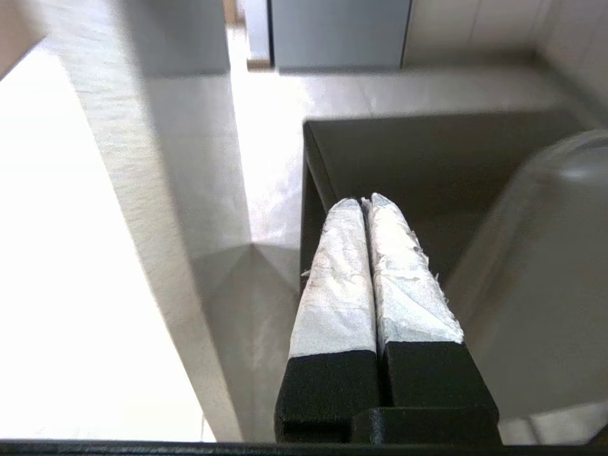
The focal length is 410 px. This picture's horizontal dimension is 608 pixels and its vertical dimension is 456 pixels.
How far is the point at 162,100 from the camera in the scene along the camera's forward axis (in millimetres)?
269

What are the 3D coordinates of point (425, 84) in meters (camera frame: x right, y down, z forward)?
(0.588, -0.695, 1.972)

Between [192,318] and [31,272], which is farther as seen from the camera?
[31,272]

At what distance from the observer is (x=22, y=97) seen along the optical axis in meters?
1.728

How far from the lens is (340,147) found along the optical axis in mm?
538

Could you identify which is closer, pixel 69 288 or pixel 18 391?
pixel 18 391

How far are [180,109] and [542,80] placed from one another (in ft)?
7.331

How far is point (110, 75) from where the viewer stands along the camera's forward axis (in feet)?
0.743

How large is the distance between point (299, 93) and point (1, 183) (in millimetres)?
1166

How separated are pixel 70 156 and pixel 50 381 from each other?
845 mm

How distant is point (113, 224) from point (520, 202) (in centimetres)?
125.6

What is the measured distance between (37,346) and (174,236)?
0.852 meters

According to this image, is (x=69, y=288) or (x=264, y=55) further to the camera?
(x=264, y=55)

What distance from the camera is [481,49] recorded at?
6.802 feet

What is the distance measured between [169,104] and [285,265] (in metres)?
0.867

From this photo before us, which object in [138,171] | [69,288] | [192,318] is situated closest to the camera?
[138,171]

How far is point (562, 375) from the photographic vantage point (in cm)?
25.9

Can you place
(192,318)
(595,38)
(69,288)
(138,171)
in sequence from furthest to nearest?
1. (595,38)
2. (69,288)
3. (192,318)
4. (138,171)

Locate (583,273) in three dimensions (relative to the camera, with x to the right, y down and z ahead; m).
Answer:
(0.123, 0.020, 0.174)

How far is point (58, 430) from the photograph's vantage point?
32.28 inches

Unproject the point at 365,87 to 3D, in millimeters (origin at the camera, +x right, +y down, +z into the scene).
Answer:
(290, -657, 1925)

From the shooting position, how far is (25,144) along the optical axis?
4.917 ft

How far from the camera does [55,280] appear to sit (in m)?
1.085
